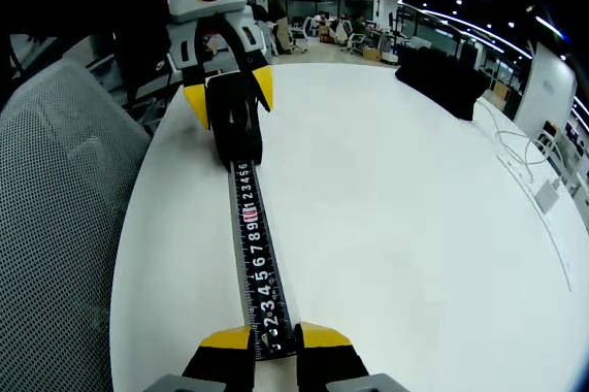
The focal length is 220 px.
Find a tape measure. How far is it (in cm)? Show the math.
Pixel: (262, 290)
Endpoints: (239, 264), (274, 256)
Size in pixels = √((274 − 239)² + (264 − 256)²) = 36 px
Physical size ≈ 2.4 cm
Depth = focal length × physical size / size in pixels = 220 × 2.4 / 36 = 14.7 cm
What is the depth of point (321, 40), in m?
3.938
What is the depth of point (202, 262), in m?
0.157
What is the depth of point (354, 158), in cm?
21.2
